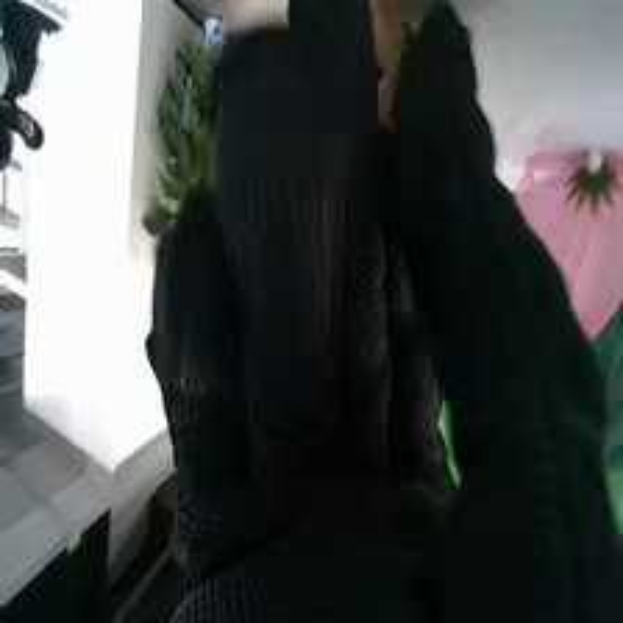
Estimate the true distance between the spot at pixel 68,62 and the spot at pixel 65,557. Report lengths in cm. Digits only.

224.2

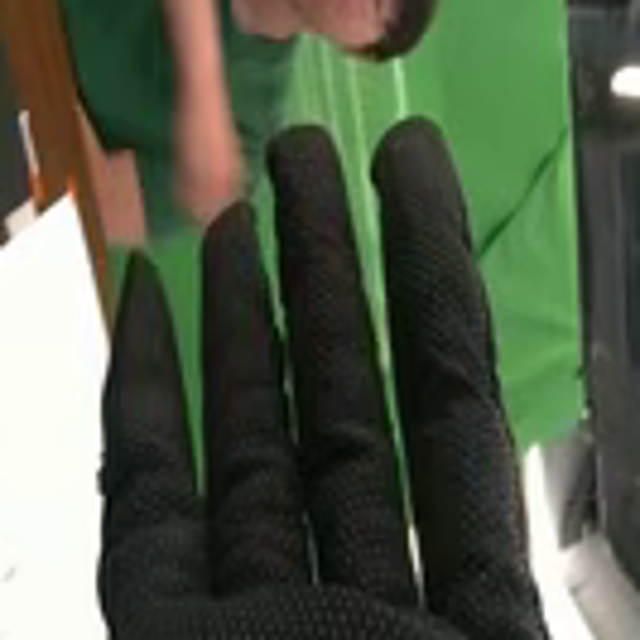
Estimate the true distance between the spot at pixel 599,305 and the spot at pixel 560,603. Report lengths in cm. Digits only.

132.1

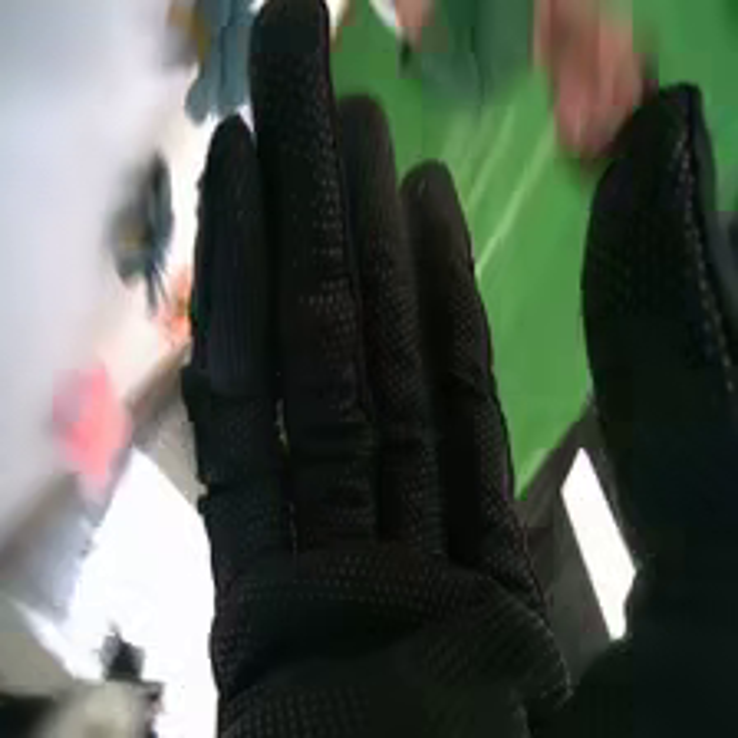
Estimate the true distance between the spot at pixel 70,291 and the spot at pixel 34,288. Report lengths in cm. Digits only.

2.2

